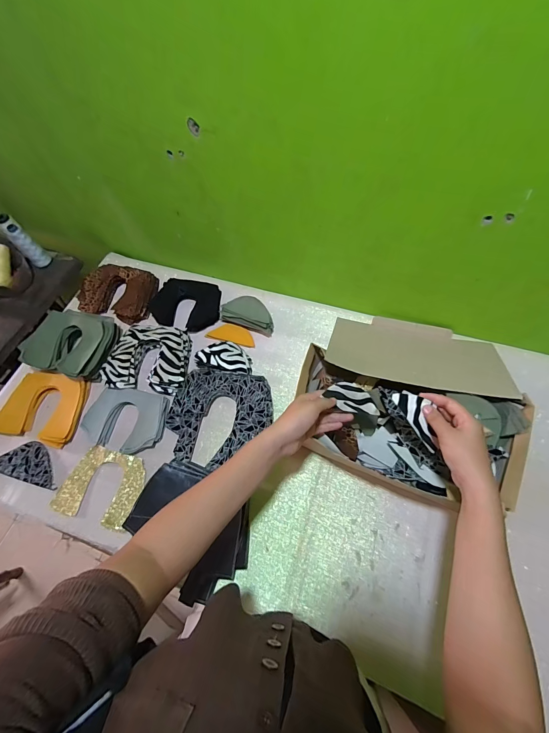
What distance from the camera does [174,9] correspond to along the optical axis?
0.374m

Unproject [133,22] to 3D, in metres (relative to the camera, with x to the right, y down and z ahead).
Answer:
(-0.177, -0.433, 0.398)

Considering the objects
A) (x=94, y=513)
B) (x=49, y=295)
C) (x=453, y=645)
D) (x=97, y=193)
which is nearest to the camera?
(x=453, y=645)

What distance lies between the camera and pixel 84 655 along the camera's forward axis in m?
0.216

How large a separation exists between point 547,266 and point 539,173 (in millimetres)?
156

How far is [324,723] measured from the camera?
8.43 inches

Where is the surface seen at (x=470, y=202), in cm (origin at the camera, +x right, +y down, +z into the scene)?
(27.3, -22.9, 43.9)

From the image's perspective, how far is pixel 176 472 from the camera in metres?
0.551

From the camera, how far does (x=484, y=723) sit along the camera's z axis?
0.836 feet

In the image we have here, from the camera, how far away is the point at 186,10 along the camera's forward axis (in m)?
0.372

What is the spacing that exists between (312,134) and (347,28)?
4.67 inches

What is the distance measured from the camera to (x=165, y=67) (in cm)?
42.9

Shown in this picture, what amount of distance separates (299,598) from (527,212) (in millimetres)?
639

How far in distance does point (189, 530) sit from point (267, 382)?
324mm

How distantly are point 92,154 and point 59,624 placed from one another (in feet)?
2.307

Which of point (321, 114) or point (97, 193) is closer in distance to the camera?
point (321, 114)

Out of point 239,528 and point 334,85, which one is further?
point 239,528

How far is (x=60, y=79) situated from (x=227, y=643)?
30.14 inches

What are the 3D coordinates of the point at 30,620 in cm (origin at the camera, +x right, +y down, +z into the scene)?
(-17.4, 18.1, 22.5)

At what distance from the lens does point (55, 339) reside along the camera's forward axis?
660 millimetres

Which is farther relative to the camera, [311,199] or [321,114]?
[311,199]

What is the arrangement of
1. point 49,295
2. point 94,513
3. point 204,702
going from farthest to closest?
point 49,295, point 94,513, point 204,702

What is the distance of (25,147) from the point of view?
61.9 centimetres
